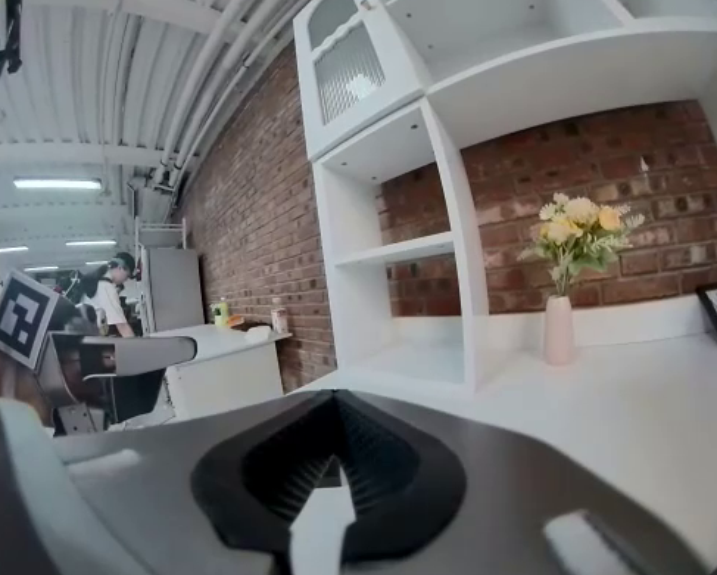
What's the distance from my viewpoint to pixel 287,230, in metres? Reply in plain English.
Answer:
The depth of pixel 287,230 is 1.039 metres.
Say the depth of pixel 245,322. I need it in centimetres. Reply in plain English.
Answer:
The estimated depth of pixel 245,322 from the camera is 142.6 centimetres.
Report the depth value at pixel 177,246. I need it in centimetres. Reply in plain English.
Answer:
Measured from the camera, pixel 177,246 is 233.2 centimetres away.
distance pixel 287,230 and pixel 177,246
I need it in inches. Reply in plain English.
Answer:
distance from pixel 287,230 to pixel 177,246 is roughly 94.7 inches
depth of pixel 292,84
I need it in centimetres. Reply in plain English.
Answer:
From the viewpoint of this photo, pixel 292,84 is 92.4 centimetres away.
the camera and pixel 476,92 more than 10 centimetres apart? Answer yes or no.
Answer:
yes
